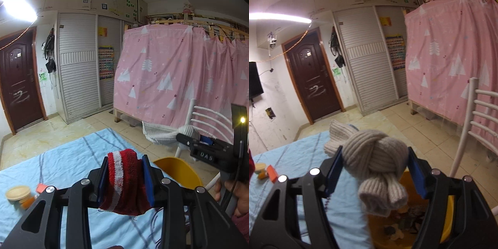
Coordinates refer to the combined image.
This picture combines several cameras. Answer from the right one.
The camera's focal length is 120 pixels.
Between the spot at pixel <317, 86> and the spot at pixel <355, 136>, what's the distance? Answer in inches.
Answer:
101.4 inches
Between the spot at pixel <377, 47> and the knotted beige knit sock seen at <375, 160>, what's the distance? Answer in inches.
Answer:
80.8 inches
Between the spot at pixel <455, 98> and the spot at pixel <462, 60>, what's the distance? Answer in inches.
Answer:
14.3 inches
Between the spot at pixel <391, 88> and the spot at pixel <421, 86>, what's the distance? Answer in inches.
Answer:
32.6 inches
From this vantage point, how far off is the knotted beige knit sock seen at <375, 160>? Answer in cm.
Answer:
9.5 centimetres
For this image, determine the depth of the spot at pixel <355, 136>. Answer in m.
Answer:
0.104 metres
